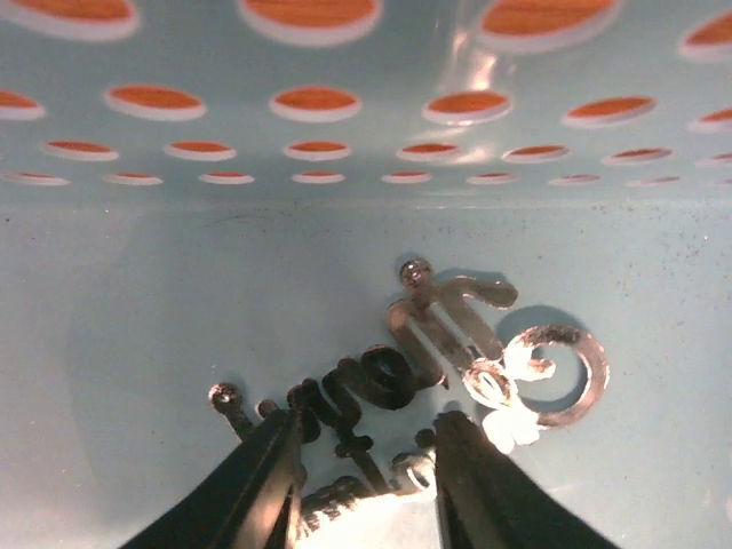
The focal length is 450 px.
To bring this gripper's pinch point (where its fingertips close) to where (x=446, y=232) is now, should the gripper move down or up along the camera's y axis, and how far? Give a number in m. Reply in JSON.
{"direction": "up", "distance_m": 0.044}

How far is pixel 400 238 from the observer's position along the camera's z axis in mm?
97

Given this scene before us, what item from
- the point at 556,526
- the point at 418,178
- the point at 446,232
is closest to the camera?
the point at 556,526

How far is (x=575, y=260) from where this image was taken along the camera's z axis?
10.2cm

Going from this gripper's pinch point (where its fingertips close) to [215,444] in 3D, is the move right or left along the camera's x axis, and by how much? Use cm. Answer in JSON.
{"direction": "left", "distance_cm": 3.3}

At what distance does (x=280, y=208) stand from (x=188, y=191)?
0.019m

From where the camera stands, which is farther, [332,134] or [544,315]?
[544,315]

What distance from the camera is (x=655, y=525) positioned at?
110 millimetres

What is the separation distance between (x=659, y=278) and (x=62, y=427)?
13.8 cm

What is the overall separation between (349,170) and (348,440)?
0.199ft

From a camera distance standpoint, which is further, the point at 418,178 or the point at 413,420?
the point at 413,420

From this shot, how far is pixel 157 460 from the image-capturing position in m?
0.096

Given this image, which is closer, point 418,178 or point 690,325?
point 418,178

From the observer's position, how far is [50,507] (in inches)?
3.74

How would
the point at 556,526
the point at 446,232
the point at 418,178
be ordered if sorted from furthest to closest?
1. the point at 446,232
2. the point at 418,178
3. the point at 556,526

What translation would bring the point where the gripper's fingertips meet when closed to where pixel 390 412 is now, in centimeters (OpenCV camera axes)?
(0.5, -0.4, 0.5)

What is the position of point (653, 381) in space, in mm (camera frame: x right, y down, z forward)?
(70, 25, 107)

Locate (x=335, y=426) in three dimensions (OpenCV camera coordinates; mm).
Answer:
(-6, 33, 99)

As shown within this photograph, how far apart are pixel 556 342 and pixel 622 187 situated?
0.123ft

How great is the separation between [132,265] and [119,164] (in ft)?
0.109

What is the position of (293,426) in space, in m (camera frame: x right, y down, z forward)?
(-0.015, 0.032, 0.094)

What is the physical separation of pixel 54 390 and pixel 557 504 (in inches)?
3.83

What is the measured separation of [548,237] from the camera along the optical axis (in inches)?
3.97

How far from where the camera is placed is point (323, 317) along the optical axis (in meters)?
0.097

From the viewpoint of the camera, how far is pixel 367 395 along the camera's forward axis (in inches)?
3.91

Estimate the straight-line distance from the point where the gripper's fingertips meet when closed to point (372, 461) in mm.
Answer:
10

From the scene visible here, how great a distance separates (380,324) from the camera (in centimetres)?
9.9
